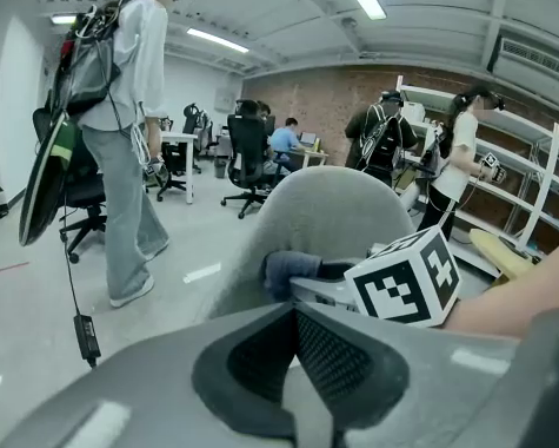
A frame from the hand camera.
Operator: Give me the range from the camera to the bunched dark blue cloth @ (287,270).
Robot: 10.0in.
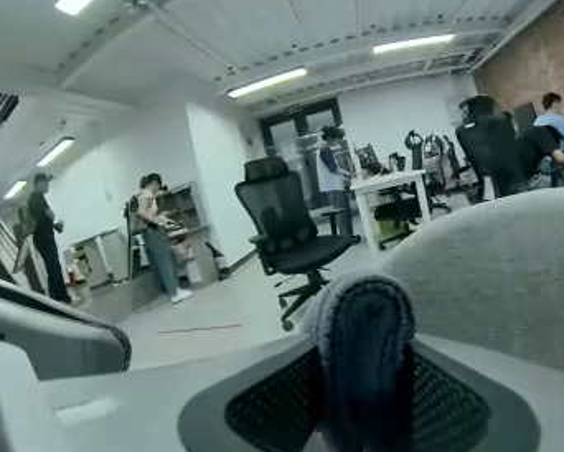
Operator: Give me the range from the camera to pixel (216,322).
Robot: 79.5in.
